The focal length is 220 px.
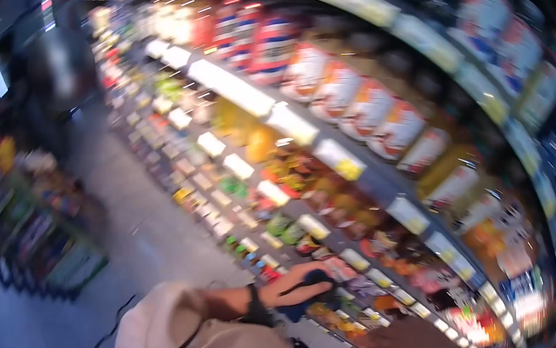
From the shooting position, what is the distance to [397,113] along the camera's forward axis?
1.032ft

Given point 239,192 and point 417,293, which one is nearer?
point 417,293

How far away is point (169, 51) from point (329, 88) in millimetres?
453

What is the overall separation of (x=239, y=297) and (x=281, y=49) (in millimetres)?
474

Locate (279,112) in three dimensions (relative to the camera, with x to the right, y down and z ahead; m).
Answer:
(0.003, -0.123, 0.421)

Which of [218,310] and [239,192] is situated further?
[239,192]

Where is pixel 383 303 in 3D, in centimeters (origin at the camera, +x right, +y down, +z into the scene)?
(41.9, 49.4, 65.4)

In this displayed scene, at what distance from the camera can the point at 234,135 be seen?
2.060 ft

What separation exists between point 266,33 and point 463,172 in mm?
422

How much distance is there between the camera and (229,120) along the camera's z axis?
60.3cm

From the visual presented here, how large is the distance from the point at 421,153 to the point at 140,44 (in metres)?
0.821

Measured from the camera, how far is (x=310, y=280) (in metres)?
0.379

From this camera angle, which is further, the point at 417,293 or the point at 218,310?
the point at 417,293

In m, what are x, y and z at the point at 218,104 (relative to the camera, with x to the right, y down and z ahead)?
(-0.168, -0.201, 0.581)

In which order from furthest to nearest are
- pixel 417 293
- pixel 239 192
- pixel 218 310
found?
1. pixel 239 192
2. pixel 417 293
3. pixel 218 310

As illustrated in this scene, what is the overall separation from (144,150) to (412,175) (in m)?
1.660

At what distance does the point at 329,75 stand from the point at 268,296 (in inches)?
16.43

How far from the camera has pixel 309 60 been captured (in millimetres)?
342

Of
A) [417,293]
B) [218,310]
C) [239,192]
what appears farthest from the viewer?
[239,192]

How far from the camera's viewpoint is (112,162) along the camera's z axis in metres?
1.461

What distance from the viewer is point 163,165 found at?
1363 millimetres

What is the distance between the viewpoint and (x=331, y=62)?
32.5cm

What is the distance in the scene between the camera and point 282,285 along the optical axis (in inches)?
14.84
